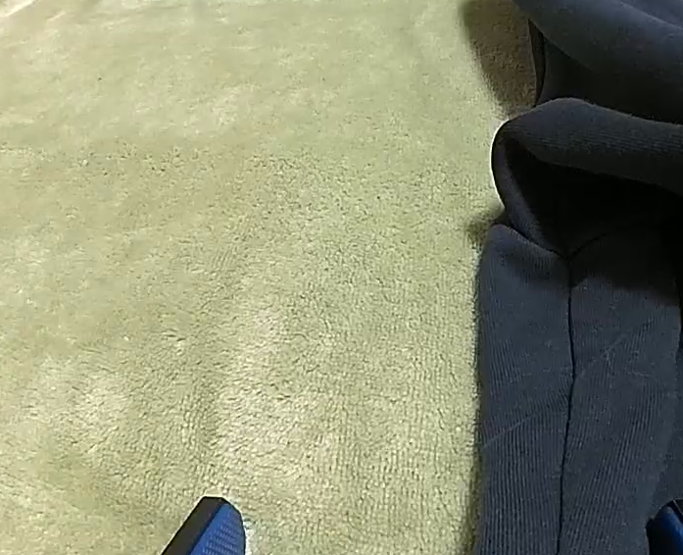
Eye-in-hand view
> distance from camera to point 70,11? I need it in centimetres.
The depth is 33.2 cm.
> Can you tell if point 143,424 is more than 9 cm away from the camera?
Yes.
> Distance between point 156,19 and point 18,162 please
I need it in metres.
0.135 m or so.
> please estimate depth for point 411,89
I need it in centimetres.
About 22.0 cm.
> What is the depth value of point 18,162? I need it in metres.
The camera is 0.210 m from point 18,162.
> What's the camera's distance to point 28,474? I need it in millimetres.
The camera is 117 mm from point 28,474.
